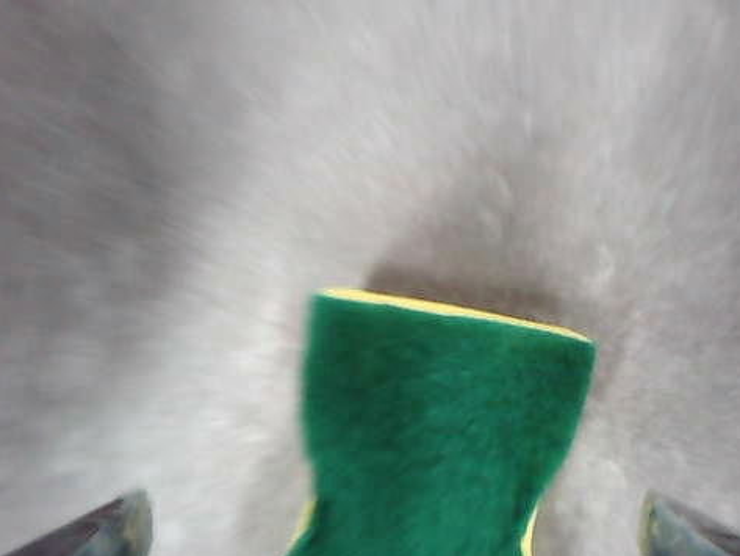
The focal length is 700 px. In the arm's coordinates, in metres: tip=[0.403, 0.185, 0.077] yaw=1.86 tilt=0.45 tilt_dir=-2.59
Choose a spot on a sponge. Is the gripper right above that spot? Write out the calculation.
Sponge: pixel (443, 407)
Going straight down, the gripper lands at: (411, 495)
Offset right in the image ≈ 0.007 m
Offset up in the image ≈ 0.021 m
Image right, in the arm's axes = (cos(yaw), sin(yaw)) = (cos(1.86), sin(1.86)) = (-0.285, 0.958)
Image up, in the arm's axes = (-sin(yaw), cos(yaw)) = (-0.958, -0.285)
Move = offset right × image right + offset up × image up = 0.007 × (-0.285, 0.958) + 0.021 × (-0.958, -0.285) = (-0.022, 0.001) m
Target = tip + move = (0.403, 0.185) + (-0.022, 0.001) = (0.381, 0.186) m
Distance to move = √((-0.022)² + 0.001²) = 0.022 m
Lined up (within 0.02 m)? 0.022 ≥ 0.02, so no
